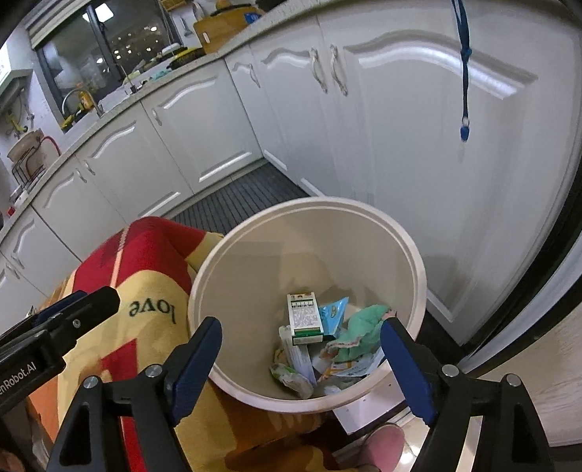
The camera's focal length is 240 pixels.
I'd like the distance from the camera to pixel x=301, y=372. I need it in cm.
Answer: 35.6
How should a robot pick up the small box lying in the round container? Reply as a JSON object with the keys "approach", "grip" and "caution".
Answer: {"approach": "come down from above through the open top of the container", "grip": "close gently on two opposite sides of the box", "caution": "avoid crushing the box or snagging the crumpled items beside it"}
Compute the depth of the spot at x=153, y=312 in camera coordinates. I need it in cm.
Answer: 19.2
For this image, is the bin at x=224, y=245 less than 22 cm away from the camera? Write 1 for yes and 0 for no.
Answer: 0
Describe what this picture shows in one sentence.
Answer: A black gripper is held over a round, light-coloured container with a small box and crumpled items inside, in a kitchen with white cabinets and a red and yellow patterned cloth to the left.
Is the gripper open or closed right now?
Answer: Open, with fingers apart
